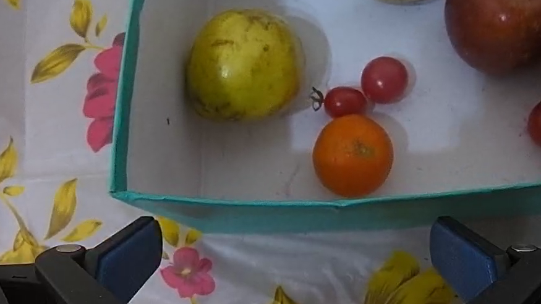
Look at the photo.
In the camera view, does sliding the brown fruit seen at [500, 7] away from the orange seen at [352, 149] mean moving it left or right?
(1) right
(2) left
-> 1
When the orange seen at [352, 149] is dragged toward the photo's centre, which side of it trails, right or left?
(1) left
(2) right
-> 2
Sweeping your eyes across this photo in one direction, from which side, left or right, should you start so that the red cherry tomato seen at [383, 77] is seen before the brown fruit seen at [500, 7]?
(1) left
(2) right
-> 1
